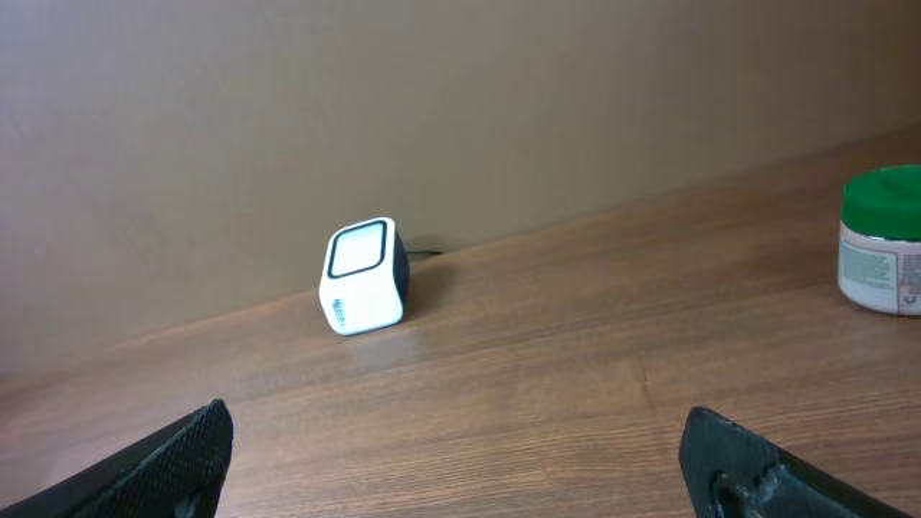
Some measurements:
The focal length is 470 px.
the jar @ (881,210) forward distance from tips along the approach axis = 20.9 cm
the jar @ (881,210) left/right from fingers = Right: 26.8 cm
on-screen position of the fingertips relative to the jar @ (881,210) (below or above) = Below
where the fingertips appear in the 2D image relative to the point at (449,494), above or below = Above
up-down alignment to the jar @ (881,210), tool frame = Down: 2.3 cm
